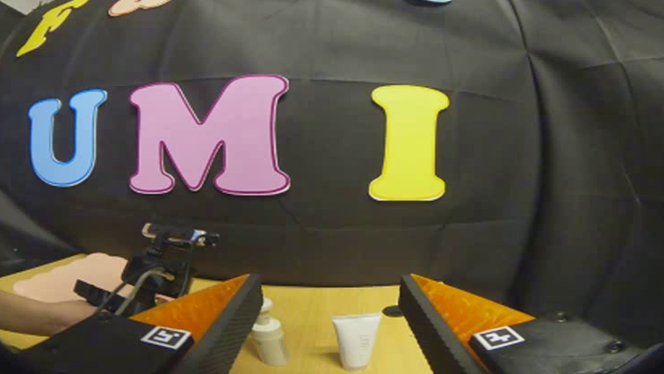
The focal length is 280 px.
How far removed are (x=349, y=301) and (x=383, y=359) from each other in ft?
0.688

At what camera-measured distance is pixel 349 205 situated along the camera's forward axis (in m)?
0.559

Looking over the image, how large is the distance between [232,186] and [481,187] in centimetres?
55.2

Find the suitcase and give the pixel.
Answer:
(67, 279)

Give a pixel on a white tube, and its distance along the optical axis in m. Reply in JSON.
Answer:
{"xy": [355, 340], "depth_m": 0.321}

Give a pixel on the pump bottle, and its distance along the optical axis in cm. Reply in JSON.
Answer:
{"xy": [270, 336], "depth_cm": 32.0}

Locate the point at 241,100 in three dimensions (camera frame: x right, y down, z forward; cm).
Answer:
(-18.0, -19.8, 50.3)

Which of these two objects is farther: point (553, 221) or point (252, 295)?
point (553, 221)

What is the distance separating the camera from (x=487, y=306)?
0.305 ft

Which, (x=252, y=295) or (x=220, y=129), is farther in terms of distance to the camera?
(x=220, y=129)

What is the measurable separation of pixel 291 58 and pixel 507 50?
555mm

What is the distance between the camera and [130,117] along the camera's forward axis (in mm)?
497

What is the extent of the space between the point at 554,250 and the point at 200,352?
78.9 cm

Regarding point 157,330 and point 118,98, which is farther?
point 118,98

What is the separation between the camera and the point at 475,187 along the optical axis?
0.567 m

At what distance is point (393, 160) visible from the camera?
544 millimetres

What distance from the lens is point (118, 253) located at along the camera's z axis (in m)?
0.578

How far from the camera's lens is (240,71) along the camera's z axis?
1.628ft

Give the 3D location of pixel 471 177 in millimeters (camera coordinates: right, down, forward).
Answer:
(316, -26, 562)

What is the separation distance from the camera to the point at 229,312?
0.096m
